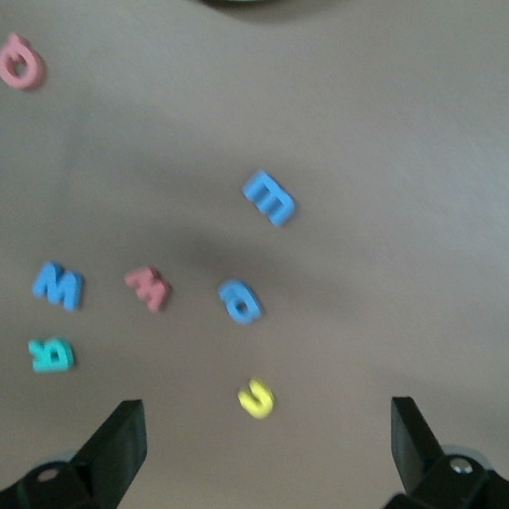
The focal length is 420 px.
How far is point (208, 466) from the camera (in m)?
0.369
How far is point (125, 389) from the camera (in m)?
0.366
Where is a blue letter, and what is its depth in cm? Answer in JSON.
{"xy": [262, 190], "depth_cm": 32.0}
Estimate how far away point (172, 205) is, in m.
0.335
